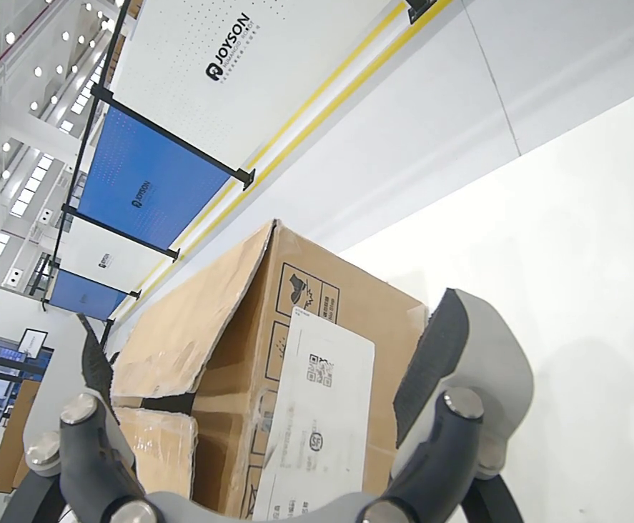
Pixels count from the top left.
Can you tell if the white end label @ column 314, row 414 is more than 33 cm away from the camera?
nope
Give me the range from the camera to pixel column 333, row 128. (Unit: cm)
roughly 190.4 cm
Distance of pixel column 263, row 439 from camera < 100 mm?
nope
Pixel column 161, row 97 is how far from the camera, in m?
roughly 2.015 m
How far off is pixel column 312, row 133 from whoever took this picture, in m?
roughly 2.075 m
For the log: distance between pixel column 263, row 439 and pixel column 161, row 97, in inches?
roughly 91.7 in
